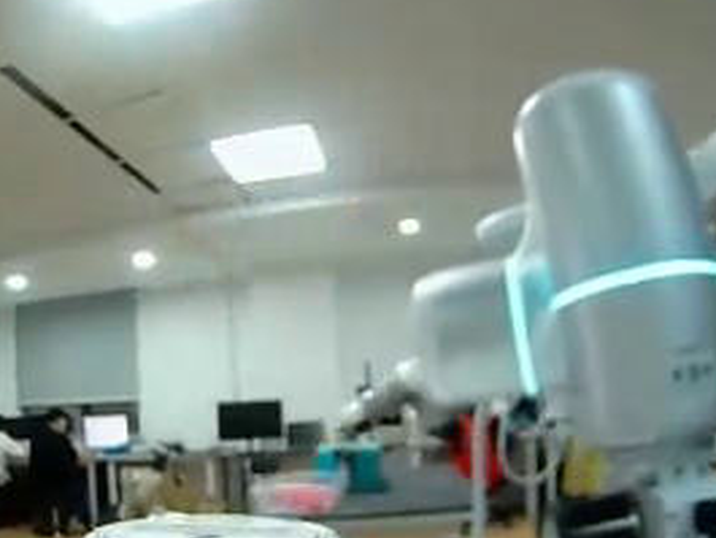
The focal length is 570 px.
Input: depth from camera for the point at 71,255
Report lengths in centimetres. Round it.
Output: approx. 433 centimetres
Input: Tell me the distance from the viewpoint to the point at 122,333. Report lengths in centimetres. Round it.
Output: approx. 499 centimetres
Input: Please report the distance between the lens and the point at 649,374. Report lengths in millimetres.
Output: approx. 233 millimetres
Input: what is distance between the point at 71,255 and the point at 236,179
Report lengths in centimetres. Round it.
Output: approx. 174 centimetres
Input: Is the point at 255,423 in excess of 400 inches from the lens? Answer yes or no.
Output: no
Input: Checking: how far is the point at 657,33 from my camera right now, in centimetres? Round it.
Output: approx. 248 centimetres
